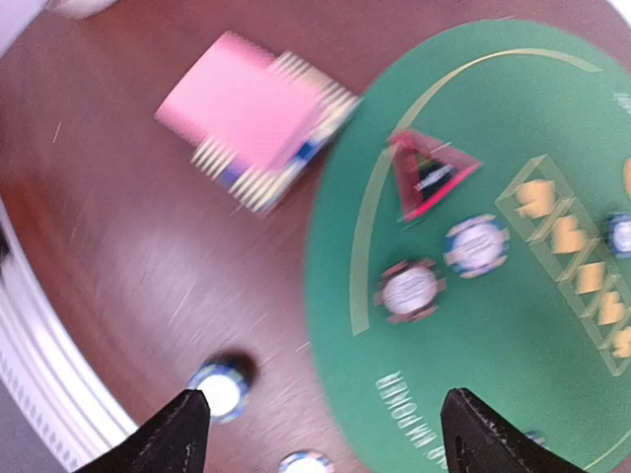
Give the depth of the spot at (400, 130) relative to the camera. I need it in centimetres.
22.4 centimetres
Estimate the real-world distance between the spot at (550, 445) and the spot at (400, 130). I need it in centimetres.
30.7 centimetres
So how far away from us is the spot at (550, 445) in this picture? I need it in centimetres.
21.1 centimetres
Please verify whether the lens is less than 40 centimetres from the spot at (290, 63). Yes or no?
yes
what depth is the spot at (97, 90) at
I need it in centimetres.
23.1 centimetres
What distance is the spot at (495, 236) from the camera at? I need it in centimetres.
20.7 centimetres
